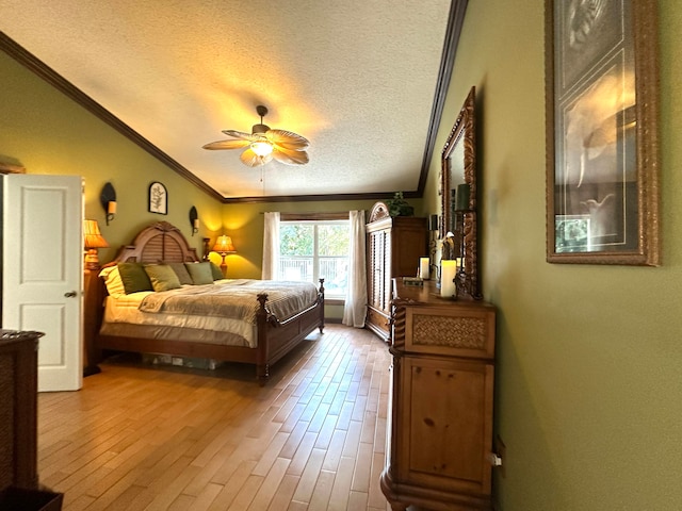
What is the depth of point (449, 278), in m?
1.56
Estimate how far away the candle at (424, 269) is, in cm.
278.1
